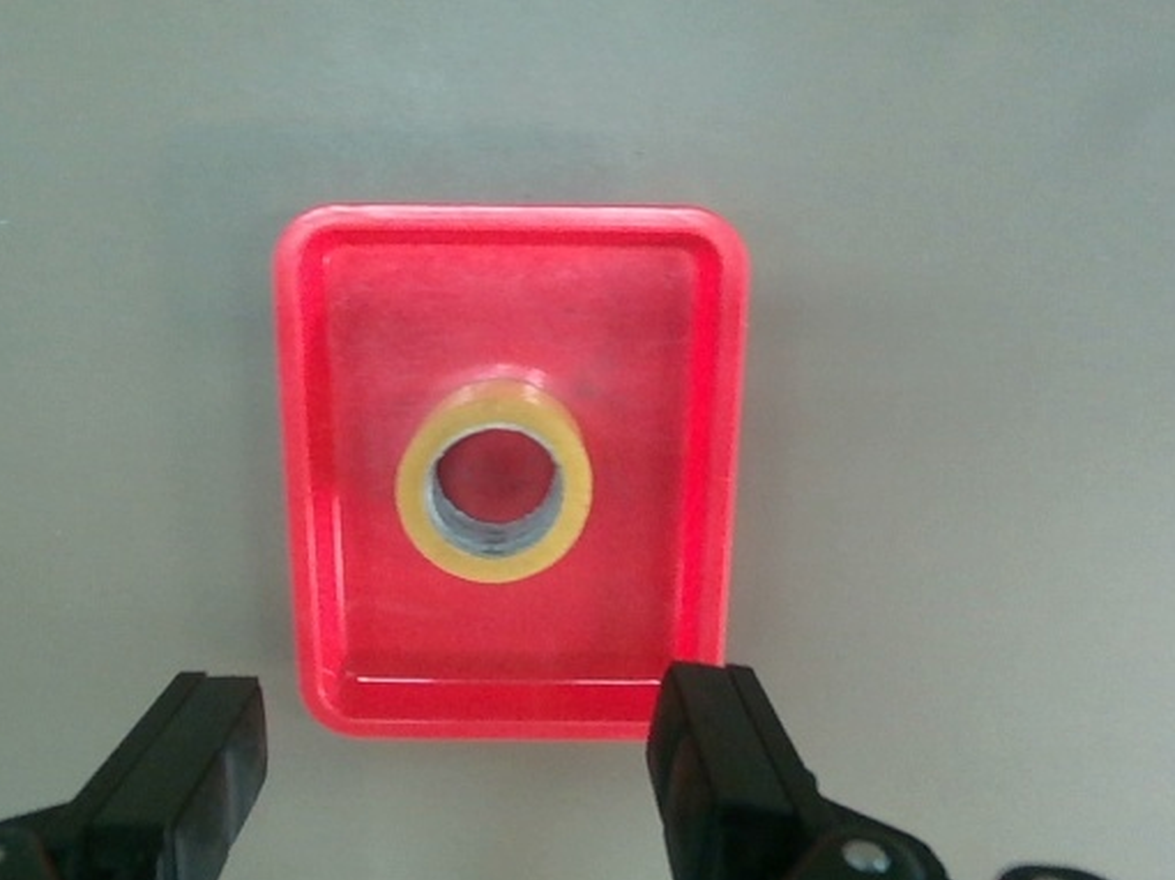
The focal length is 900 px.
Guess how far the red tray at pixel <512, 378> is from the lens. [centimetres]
about 54.7 centimetres
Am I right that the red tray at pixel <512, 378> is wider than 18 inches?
no
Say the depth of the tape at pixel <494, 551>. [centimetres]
about 53.2 centimetres
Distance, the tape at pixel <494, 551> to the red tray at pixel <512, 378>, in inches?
about 4.1 inches
